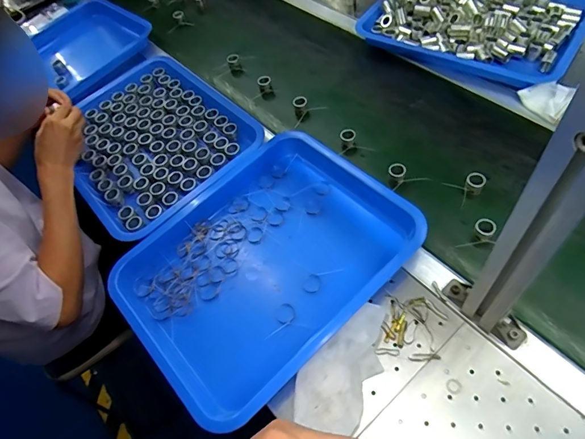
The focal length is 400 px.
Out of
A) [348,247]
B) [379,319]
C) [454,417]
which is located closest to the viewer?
[454,417]

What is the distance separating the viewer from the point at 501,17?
2.410ft

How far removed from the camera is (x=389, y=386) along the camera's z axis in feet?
1.55

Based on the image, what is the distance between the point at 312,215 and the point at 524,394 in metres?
0.34

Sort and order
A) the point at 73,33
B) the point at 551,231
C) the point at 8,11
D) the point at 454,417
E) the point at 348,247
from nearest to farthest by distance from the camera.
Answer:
the point at 551,231 → the point at 454,417 → the point at 348,247 → the point at 73,33 → the point at 8,11

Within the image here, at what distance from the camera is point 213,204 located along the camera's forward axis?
62.8cm

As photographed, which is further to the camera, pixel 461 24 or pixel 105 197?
pixel 461 24

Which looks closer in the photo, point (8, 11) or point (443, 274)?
point (443, 274)

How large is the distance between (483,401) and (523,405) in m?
0.04

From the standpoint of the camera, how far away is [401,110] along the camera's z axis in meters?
0.71

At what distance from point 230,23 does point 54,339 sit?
75.5 cm

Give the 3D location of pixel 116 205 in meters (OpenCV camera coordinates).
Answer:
(-0.284, -0.022, 0.654)

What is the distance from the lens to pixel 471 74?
0.72m

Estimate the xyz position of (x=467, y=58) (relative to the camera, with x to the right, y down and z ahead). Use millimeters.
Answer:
(312, -286, 721)

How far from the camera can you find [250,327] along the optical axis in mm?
530

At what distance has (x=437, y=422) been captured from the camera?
0.44 metres

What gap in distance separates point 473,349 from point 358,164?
0.32m

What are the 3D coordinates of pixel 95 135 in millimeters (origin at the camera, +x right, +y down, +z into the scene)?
(-357, -151, 731)

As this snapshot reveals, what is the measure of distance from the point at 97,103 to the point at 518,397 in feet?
2.71

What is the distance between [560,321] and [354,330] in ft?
0.80

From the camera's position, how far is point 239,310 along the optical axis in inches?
21.41

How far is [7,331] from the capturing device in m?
0.63

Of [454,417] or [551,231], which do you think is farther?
[454,417]
